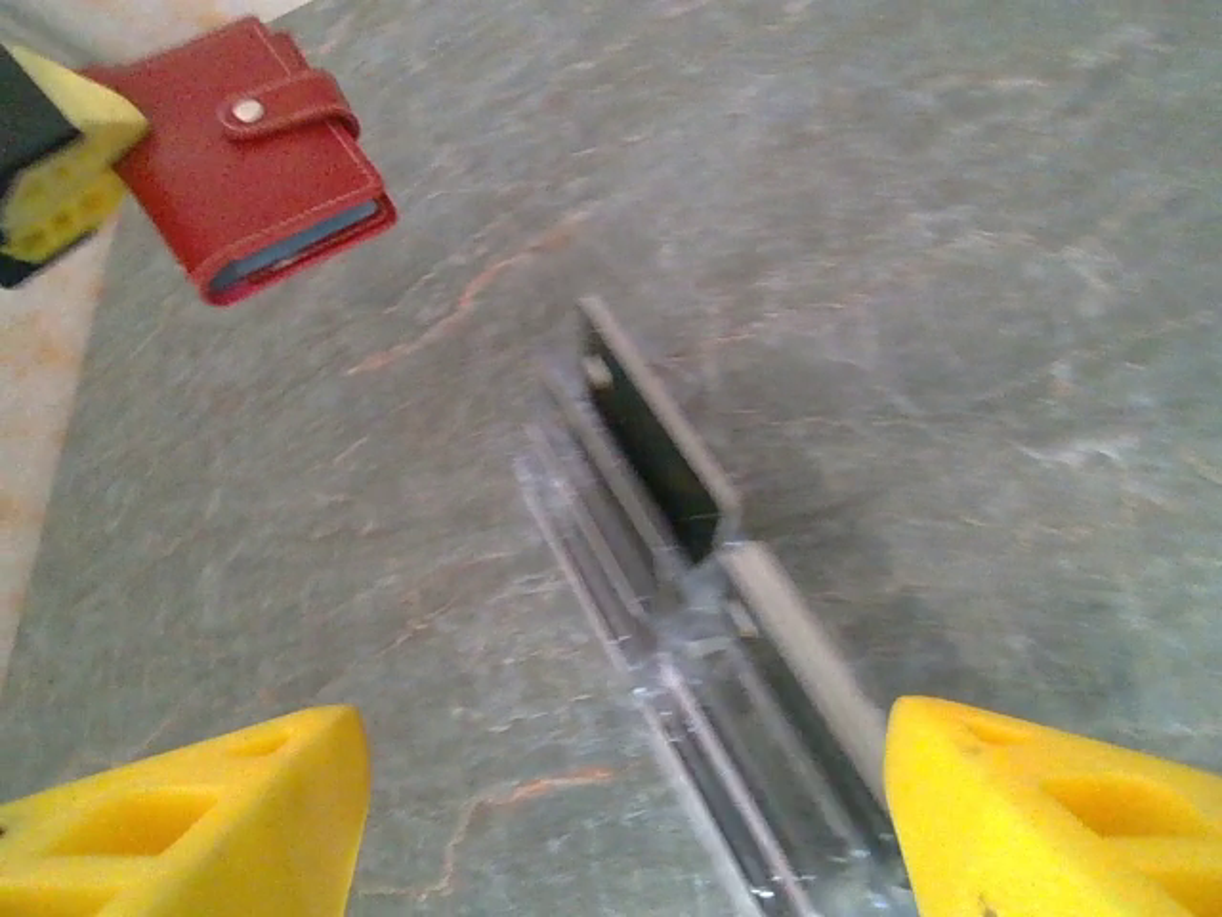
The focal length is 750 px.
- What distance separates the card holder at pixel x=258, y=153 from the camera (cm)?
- Somewhere near 26.4 cm.
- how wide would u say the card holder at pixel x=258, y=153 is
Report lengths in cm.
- Something like 7.9 cm.
